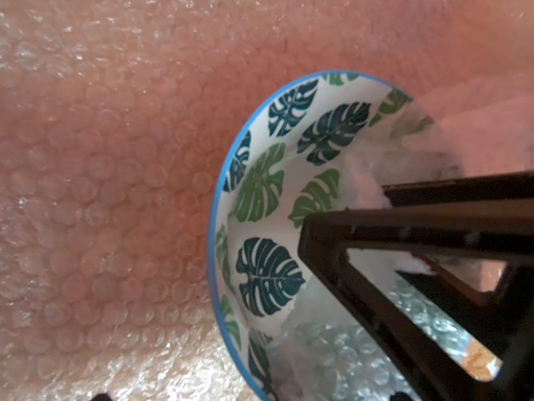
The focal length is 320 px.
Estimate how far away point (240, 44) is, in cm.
16.1
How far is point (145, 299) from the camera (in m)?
0.14
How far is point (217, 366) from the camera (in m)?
0.15
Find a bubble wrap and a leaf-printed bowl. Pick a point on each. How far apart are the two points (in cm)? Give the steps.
Bubble wrap: pixel (21, 98), depth: about 12.5 cm
Leaf-printed bowl: pixel (279, 178), depth: about 15.2 cm
Gap across the image: about 10.6 cm
Depth gap = 15.2 - 12.5 = 2.7 cm
Total distance = sqrt(gap across the image^2 + depth gap^2) = sqrt(10.6^2 + 2.7^2) = 10.9 cm
